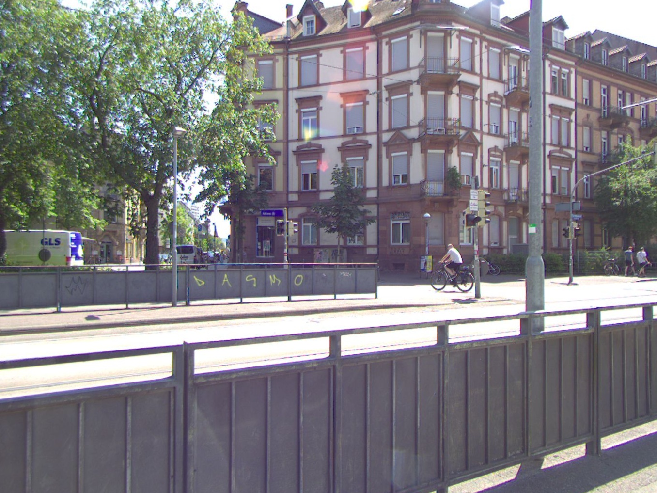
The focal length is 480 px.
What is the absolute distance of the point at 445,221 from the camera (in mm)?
30726

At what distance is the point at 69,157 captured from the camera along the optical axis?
1707 centimetres

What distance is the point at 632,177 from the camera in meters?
34.2

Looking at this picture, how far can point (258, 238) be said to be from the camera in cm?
4217

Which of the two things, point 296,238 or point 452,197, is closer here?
point 452,197

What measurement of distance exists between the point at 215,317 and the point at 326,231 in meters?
23.8

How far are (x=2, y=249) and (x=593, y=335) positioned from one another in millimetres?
22111

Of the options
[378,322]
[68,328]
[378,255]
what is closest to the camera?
[68,328]

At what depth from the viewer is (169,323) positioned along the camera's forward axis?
9218 mm

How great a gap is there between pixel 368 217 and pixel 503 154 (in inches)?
468

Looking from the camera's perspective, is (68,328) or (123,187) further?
(123,187)

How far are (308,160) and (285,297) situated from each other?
72.5ft

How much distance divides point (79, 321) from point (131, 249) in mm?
67168

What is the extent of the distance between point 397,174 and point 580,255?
12727 millimetres

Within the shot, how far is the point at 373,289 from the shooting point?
681 inches

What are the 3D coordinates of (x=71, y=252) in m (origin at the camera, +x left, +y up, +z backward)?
(13.05, -0.30, -23.40)

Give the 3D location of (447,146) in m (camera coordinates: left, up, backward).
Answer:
(-7.48, 6.12, -30.73)

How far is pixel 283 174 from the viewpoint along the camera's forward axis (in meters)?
34.2

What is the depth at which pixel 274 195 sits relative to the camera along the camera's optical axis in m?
34.1

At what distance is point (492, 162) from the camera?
33660 millimetres

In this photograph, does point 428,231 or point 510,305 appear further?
point 428,231

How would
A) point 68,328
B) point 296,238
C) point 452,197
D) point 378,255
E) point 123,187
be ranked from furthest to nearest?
point 296,238 > point 378,255 > point 452,197 > point 123,187 > point 68,328

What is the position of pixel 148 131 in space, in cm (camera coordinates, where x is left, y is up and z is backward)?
(706, 433, -1830)
